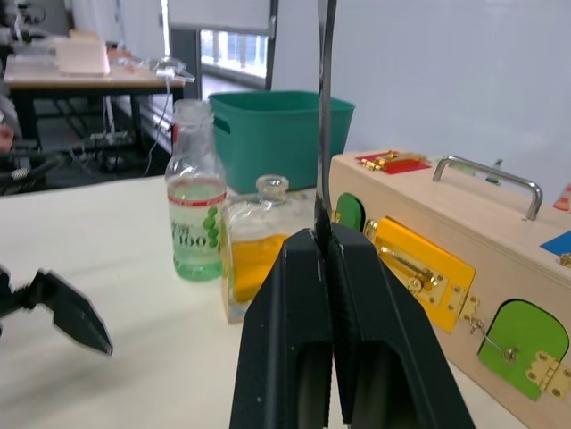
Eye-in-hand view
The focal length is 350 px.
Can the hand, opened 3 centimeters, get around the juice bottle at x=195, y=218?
No
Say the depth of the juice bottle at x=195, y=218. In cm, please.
Around 36.9 centimeters.
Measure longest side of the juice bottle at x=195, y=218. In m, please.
My estimate is 0.199 meters.
